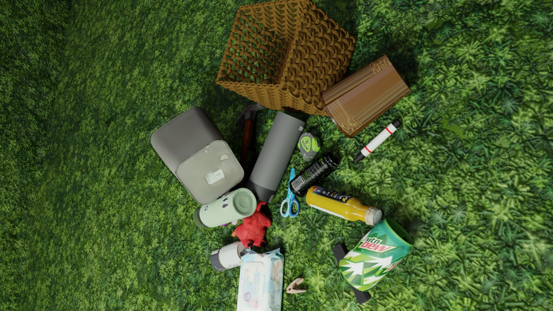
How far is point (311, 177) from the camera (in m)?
0.965
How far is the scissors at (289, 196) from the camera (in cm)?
105.7
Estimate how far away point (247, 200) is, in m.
1.121
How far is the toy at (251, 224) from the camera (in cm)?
108.8
